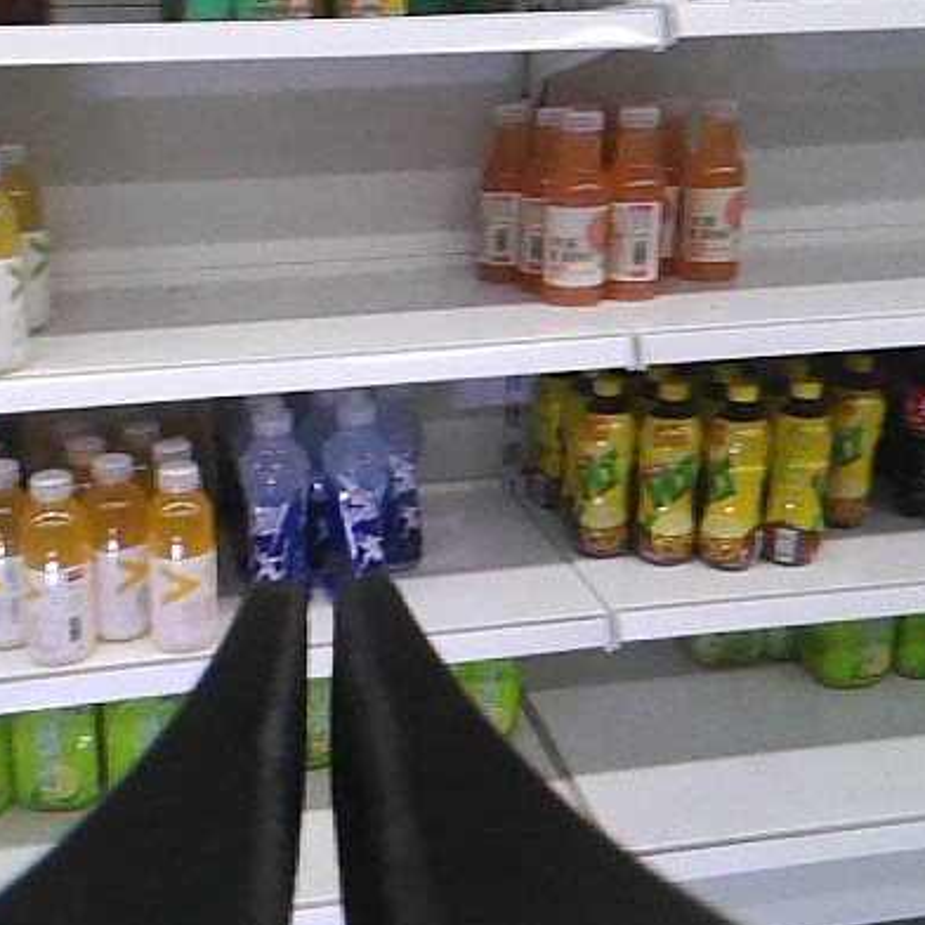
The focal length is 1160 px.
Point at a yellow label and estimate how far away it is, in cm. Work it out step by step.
Position in the image: (798, 473)
Edges: (793, 526), (805, 418)
Size in pixels = √((805 − 793)² + (526 − 418)²) = 109 px
Physical size ≈ 12.0 cm
Distance from the camera = focal length × physical size ÷ size in pixels = 1160 × 12.0 ÷ 109 = 127.7 cm
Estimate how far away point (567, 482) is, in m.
1.176
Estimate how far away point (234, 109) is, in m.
1.274
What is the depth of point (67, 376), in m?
1.047
